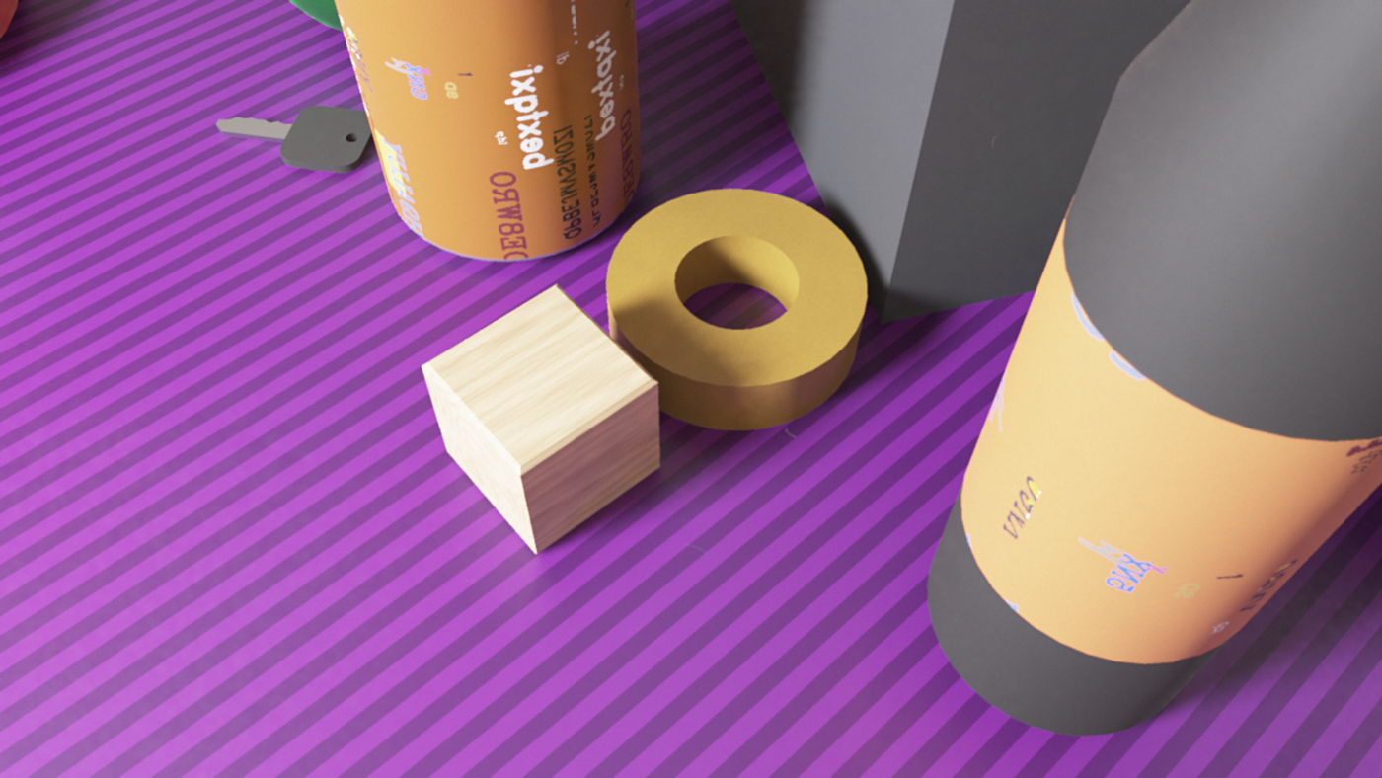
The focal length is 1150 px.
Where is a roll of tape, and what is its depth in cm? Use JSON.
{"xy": [750, 254], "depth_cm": 30.9}
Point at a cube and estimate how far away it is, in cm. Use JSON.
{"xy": [547, 416], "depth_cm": 24.7}
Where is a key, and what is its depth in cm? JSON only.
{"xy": [312, 137], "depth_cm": 34.8}
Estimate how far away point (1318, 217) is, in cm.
13.0
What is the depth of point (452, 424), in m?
0.263
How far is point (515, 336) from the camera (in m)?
0.260
